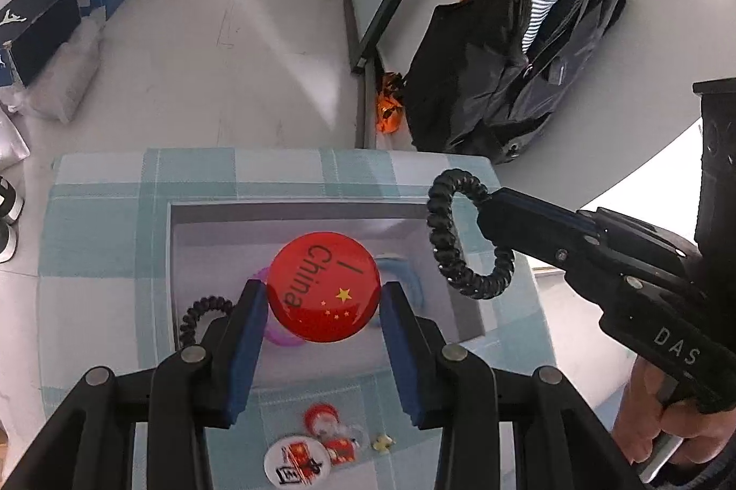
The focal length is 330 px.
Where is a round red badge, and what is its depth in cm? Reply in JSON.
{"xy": [324, 287], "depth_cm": 11.7}
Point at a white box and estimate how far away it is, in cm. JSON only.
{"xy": [290, 220], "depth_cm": 20.1}
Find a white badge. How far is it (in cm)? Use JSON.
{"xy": [295, 461], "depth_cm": 16.3}
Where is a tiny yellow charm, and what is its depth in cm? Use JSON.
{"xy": [383, 441], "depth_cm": 18.6}
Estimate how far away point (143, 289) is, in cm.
18.8
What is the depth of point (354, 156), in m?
0.29
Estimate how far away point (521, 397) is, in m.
0.06
